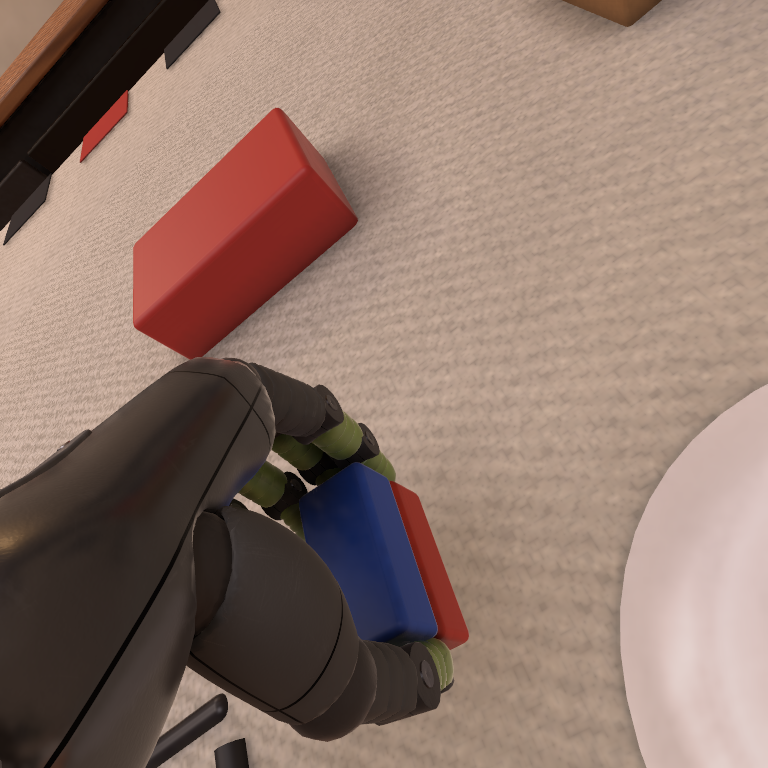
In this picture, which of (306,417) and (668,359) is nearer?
(306,417)

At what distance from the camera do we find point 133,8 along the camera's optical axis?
1804 mm

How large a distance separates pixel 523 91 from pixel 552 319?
248mm

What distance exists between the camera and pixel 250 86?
0.867 m

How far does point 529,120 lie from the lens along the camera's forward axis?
44.3 cm

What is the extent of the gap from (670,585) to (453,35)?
0.582 metres

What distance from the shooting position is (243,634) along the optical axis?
0.091 meters

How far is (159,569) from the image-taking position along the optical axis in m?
0.078

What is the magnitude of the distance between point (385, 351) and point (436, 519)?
0.480 ft

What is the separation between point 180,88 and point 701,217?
3.698ft

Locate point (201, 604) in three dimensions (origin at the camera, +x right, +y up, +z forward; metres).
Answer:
(-0.031, -0.037, 0.088)

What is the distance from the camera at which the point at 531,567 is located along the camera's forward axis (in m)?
0.284

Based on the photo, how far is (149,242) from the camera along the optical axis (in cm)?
59.4

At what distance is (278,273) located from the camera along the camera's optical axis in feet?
1.739

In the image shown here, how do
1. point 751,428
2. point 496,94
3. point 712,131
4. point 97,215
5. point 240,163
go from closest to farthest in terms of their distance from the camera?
point 751,428
point 712,131
point 496,94
point 240,163
point 97,215

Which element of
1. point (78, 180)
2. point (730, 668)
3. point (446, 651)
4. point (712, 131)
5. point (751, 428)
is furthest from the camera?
point (78, 180)

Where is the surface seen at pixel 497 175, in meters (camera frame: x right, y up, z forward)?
(0.094, 0.173, 0.436)

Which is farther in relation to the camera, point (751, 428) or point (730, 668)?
point (751, 428)

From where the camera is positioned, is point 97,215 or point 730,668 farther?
point 97,215

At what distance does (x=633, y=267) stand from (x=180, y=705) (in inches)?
17.01

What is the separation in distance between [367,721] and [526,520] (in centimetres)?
19.3

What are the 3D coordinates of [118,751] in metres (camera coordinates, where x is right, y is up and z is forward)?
(-0.034, -0.047, 0.067)

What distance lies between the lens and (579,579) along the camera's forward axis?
26.8 cm
